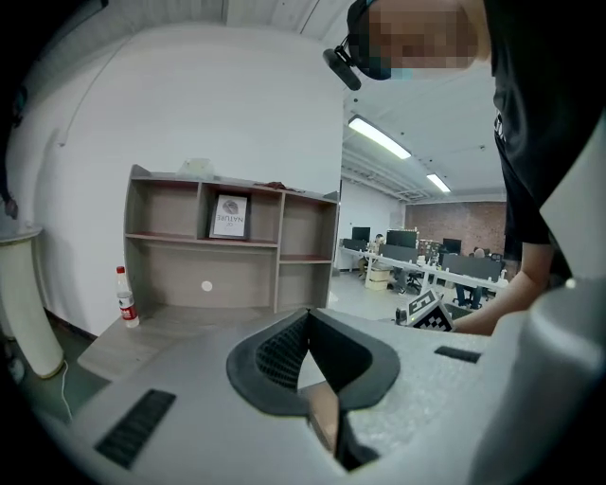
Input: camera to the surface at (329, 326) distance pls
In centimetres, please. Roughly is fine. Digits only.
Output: 8
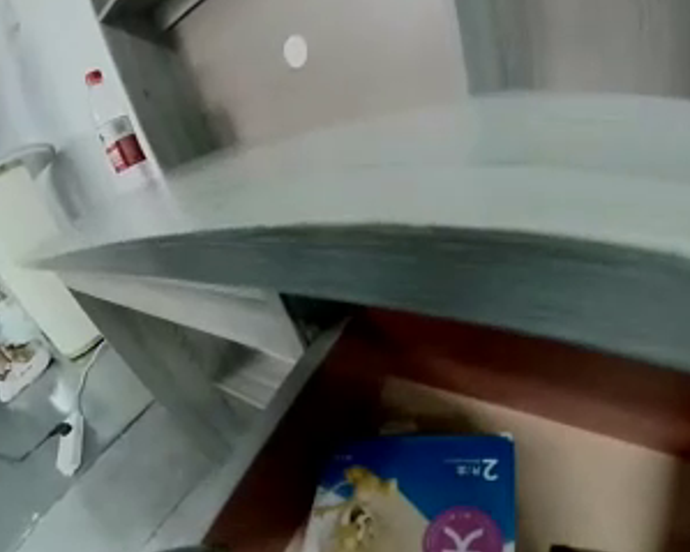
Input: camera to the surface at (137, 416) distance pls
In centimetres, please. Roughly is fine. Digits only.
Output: 74
